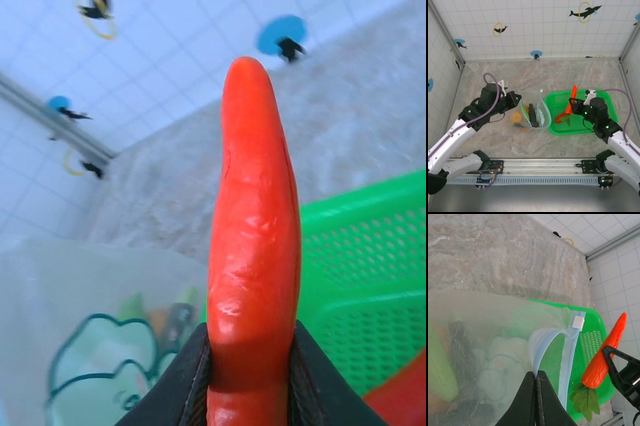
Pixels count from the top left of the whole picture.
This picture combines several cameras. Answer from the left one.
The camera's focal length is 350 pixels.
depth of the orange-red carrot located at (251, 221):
7.4 cm
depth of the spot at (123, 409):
22.6 cm
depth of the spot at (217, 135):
58.8 cm
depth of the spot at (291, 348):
8.1 cm
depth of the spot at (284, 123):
47.4 cm
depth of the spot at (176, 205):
56.2 cm
